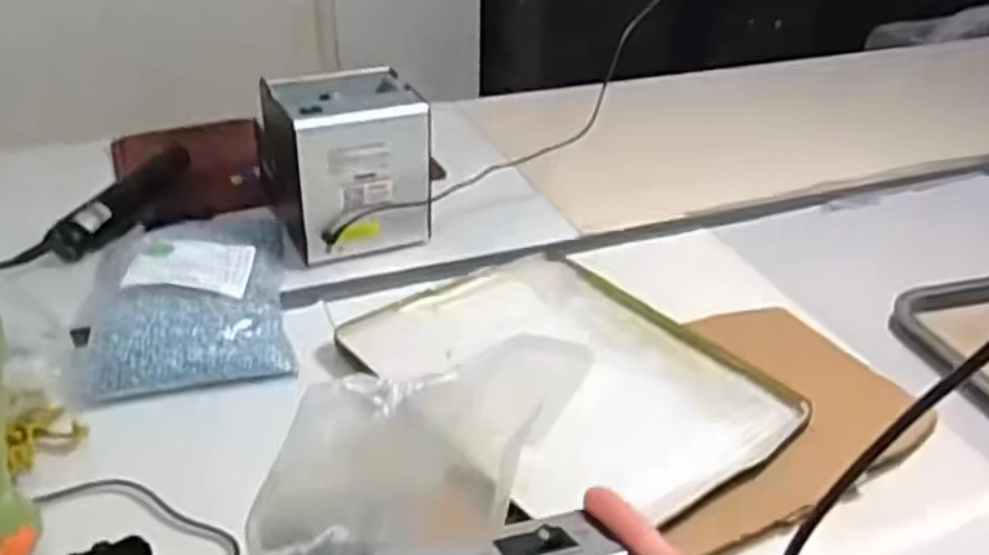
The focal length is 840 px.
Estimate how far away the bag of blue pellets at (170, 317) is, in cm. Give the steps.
Edge pixels: (80, 382), (293, 350)
Physical size ≈ 18.5 cm
Apparent size = √((293 − 80)² + (382 − 350)²) = 215 px
Depth = focal length × physical size ÷ apparent size = 840 × 18.5 ÷ 215 = 72.3 cm
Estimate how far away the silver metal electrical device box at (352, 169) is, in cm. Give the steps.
Edge pixels: (342, 70), (342, 260)
Physical size ≈ 18.4 cm
Apparent size = 260 − 70 = 190 px
Depth = focal length × physical size ÷ apparent size = 840 × 18.4 ÷ 190 = 81.3 cm
